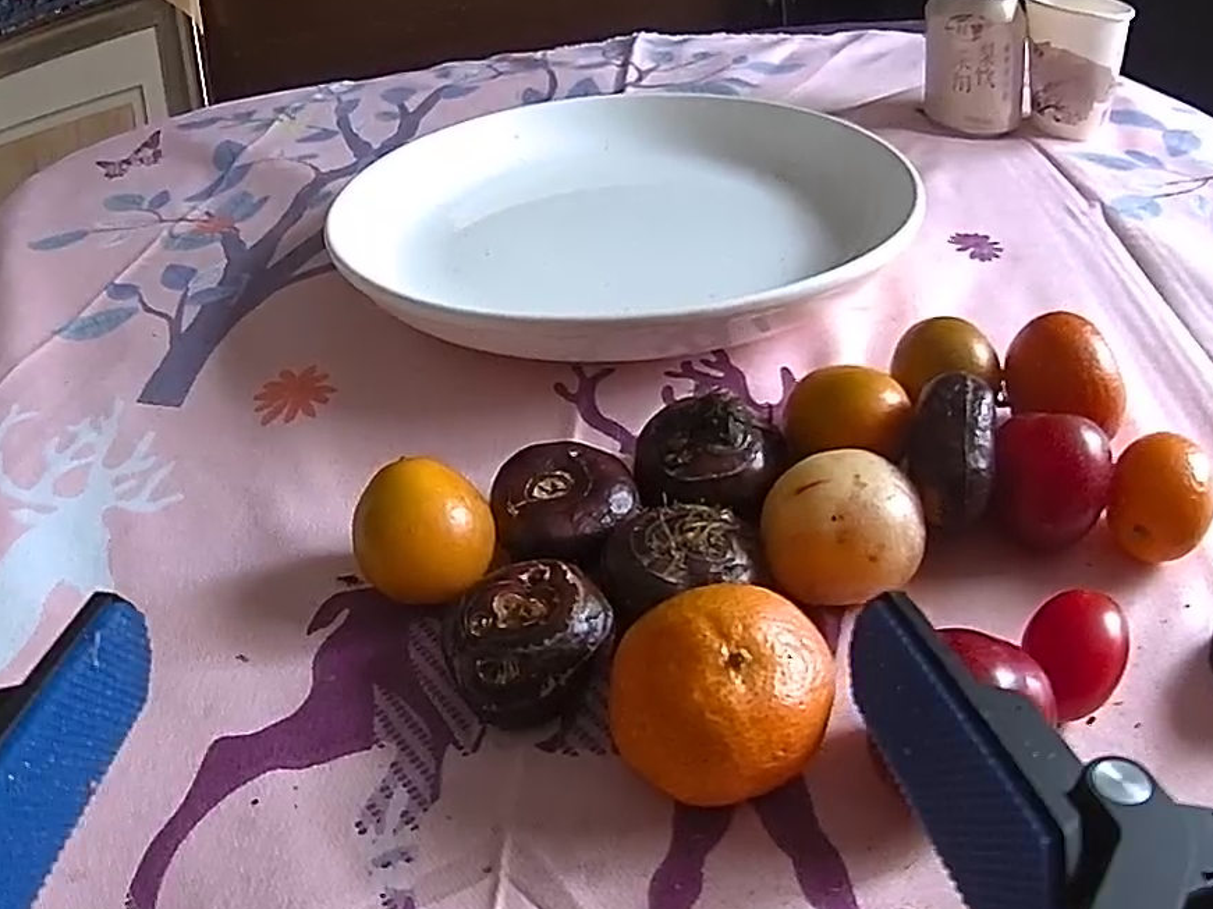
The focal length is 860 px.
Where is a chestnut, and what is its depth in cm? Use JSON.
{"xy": [528, 631], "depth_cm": 18.7}
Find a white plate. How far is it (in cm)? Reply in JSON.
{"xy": [606, 223], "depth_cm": 39.5}
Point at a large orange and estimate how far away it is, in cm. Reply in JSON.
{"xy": [722, 681], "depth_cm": 15.0}
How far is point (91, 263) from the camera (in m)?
0.449
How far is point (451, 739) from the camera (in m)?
0.189
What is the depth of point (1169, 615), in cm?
17.0
